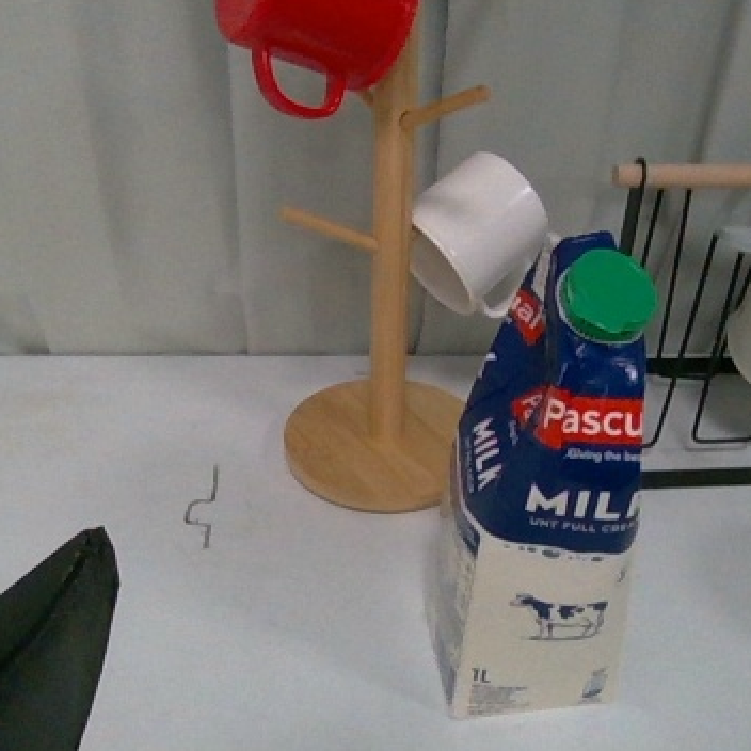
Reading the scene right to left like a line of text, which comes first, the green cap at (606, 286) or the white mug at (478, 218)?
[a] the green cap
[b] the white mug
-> a
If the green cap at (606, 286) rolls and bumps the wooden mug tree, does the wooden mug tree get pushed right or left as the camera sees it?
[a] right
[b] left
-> b
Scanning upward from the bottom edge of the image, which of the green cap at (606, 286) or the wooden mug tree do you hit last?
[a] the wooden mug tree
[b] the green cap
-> b
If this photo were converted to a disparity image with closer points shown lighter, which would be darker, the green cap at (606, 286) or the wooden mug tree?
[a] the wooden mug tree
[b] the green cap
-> a
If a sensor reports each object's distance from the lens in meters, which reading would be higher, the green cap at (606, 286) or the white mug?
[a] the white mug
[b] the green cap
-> a
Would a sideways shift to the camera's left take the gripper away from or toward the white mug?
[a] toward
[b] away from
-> b
